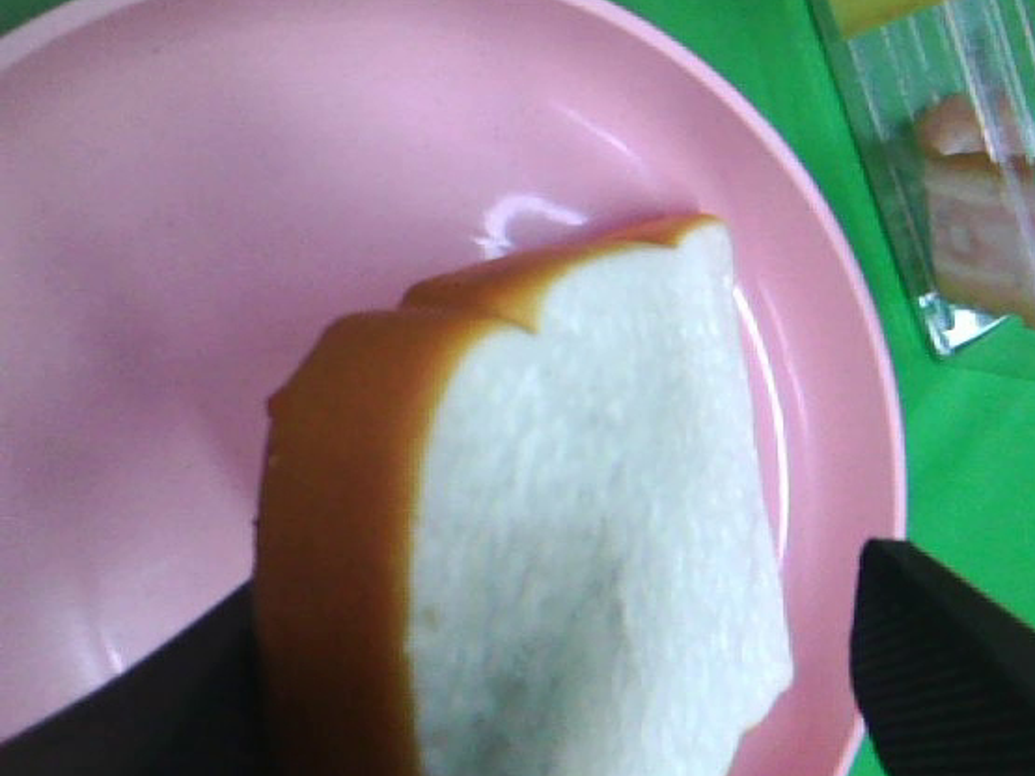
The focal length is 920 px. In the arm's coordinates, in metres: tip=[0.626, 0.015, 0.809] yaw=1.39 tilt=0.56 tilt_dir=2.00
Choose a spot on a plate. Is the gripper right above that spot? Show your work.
Plate: pixel (189, 241)
Where the gripper would land: (423, 506)
Gap right in the picture ≈ -0.043 m
Gap up in the picture ≈ 0.050 m
Picture right, in the arm's axes = (cos(yaw), sin(yaw)) = (cos(1.39), sin(1.39)) = (0.180, 0.984)
Picture up, in the arm's axes = (-sin(yaw), cos(yaw)) = (-0.984, 0.180)
Move = gap right × picture right + gap up × picture up = -0.043 × (0.180, 0.984) + 0.050 × (-0.984, 0.180) = (-0.057, -0.033) m
Target = tip + move = (0.626, 0.015) + (-0.057, -0.033) = (0.569, -0.018) m
Length of the move = √((-0.057)² + (-0.033)²) = 0.066 m
Lined up (within 0.02 m)? 0.066 ≥ 0.02, so no
